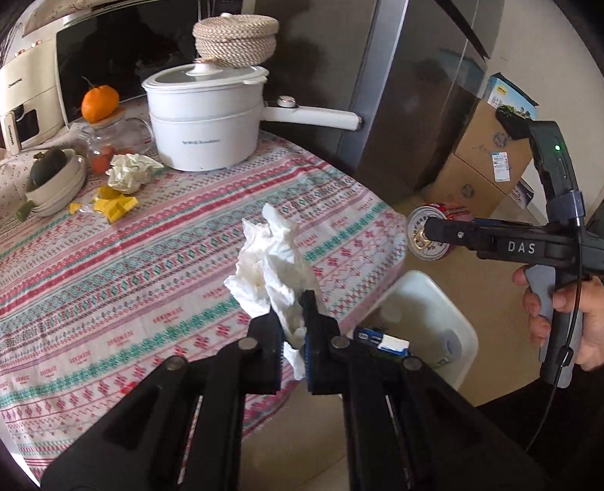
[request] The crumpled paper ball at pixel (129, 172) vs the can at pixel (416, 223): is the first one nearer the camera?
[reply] No
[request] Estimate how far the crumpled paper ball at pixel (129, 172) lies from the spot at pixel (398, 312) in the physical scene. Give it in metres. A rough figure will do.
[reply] They're about 0.57 metres apart.
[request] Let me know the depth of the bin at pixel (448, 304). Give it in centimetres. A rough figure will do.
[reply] 37 centimetres or so.
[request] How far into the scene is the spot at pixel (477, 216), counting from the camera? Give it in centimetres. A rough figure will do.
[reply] Depth: 87 centimetres.
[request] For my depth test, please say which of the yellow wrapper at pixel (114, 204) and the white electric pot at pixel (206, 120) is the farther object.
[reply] The white electric pot, by depth.
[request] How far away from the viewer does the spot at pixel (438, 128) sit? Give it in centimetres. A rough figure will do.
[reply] Depth: 67 centimetres.
